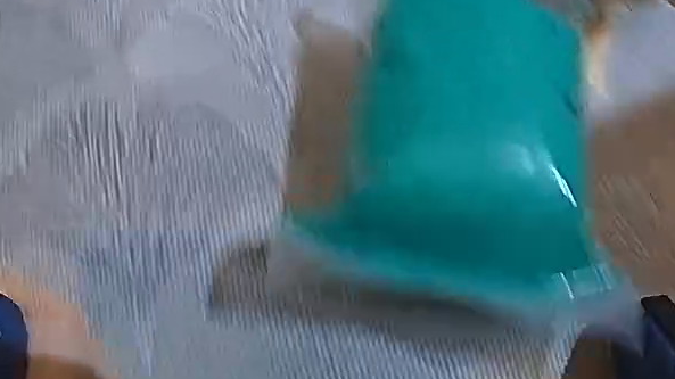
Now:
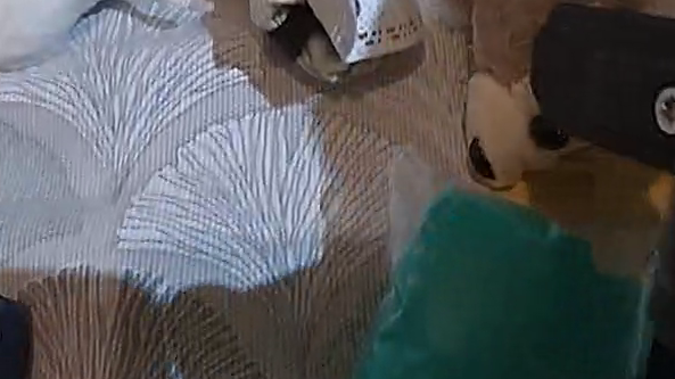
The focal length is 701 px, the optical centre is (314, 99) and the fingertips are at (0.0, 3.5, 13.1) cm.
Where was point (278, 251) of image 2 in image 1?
[265, 69]
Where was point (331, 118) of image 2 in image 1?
out of view
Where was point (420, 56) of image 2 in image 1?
out of view
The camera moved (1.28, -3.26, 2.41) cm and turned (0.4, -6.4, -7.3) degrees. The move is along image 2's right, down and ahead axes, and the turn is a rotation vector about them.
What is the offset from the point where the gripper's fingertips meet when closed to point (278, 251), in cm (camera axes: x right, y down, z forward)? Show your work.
Same point in image 1: (265, 69)
Lens distortion: small
Corrected for the turn = (265, 69) rotated by (-0.4, 6.4, 7.3) degrees = (347, 73)
Parallax in y = 73 - 251 = -178 px
Pixels from centre = 73 - 99 = -26 px
Depth = (focal length × move down - pixels from centre × move ahead) / parallax = (701 × (-3.26) - (-26) × 2.41) / (-178) = (-2285.26 - (-62.66)) / (-178) = -2222.6 / (-178) = 12.5 cm
Right of the camera = (x - centre x) × depth / focal length = (278 - 314) × 12.5 / 701 = -0.6 cm
Down from the camera = (y - centre y) × depth / focal length = (251 - 99) × 12.5 / 701 = 2.7 cm
Offset = (right, down, depth) - fingertips = (-0.6, 2.7, 12.5) - (0.0, 3.5, 13.1) = (-0.6, -0.8, -0.6) cm
Is that point where the fingertips would close? yes
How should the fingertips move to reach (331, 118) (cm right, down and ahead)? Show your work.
Same point in image 1: out of view, so can't triangulate
Depth by eye ≈ 13.1 cm
Right of the camera = (x - centre x) × depth / focal length = (331 - 314) × 13.1 / 701 = 0.3 cm
Down from the camera = (y - centre y) × depth / focal length = (118 - 99) × 13.1 / 701 = 0.4 cm
Offset = (right, down, depth) - fingertips = (0.3, 0.4, 13.1) - (0.0, 3.5, 13.1) = (0.3, -3.1, 0.0) cm
Is that point where the fingertips would close? no
